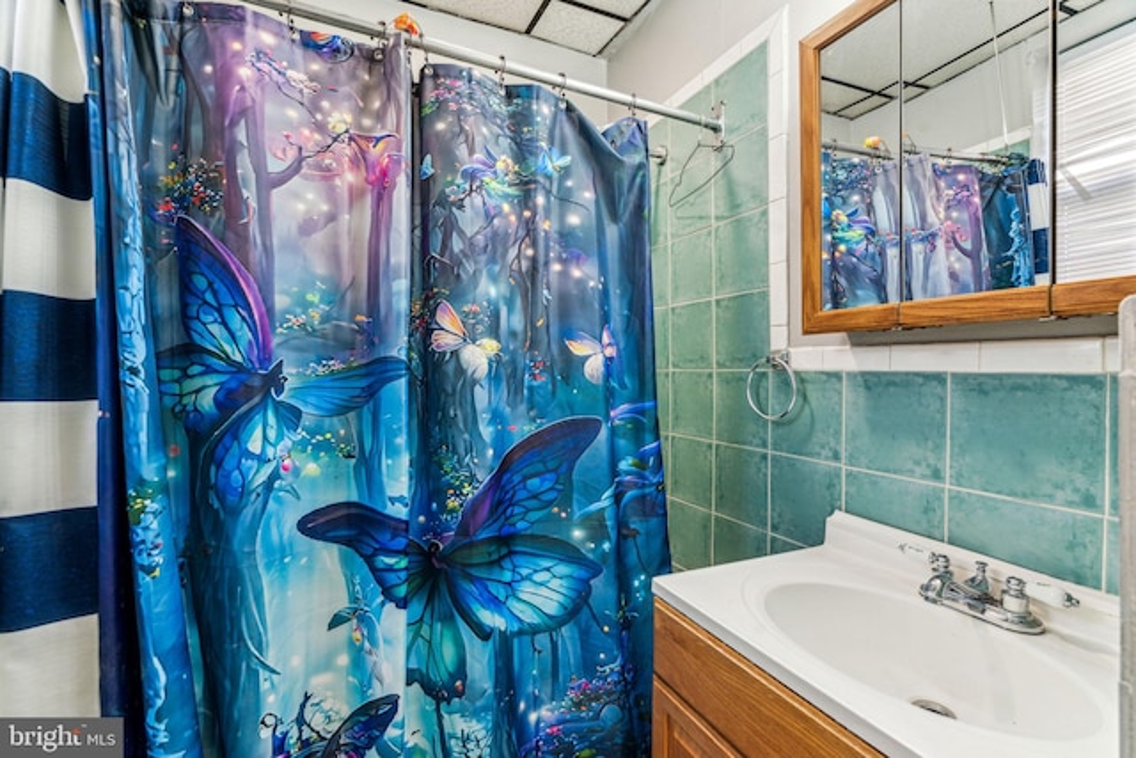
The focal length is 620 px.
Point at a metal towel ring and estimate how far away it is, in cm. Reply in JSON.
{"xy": [774, 364], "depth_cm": 145.9}
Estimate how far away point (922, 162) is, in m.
1.15
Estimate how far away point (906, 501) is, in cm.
118.3
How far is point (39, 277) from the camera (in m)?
1.06
